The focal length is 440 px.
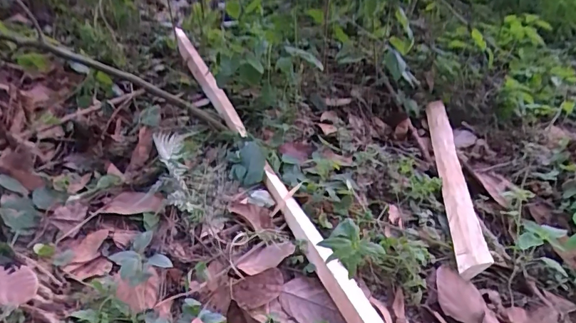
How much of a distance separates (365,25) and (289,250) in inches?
35.42

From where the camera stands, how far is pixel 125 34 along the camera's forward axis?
57.40 inches

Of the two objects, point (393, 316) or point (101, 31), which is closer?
point (393, 316)

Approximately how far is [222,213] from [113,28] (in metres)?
0.92

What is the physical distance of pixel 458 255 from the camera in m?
0.72

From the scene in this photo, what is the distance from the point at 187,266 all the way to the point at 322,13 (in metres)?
0.92

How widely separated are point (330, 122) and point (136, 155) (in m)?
0.46

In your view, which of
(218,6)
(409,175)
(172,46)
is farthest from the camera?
(218,6)

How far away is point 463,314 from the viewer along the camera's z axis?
688mm

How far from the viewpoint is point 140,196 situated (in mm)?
825

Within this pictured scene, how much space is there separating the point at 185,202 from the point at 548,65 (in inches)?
46.36

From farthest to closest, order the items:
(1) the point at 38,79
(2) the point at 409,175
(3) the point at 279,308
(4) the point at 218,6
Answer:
1. (4) the point at 218,6
2. (1) the point at 38,79
3. (2) the point at 409,175
4. (3) the point at 279,308

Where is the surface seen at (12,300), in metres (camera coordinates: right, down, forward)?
(-0.394, 0.199, 0.646)

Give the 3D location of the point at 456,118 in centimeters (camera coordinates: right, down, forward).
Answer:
(44.7, -11.4, 116.9)

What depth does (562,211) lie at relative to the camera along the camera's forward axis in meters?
0.90

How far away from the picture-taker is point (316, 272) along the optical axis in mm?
693

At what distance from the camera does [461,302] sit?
27.82 inches

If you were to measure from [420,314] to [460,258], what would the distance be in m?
0.11

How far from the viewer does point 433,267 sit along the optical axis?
74.7 centimetres

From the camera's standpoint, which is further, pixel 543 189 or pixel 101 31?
pixel 101 31

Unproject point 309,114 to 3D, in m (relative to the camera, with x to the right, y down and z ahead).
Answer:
(0.052, -0.115, 1.088)

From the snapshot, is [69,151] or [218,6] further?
[218,6]

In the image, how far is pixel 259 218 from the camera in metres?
0.79
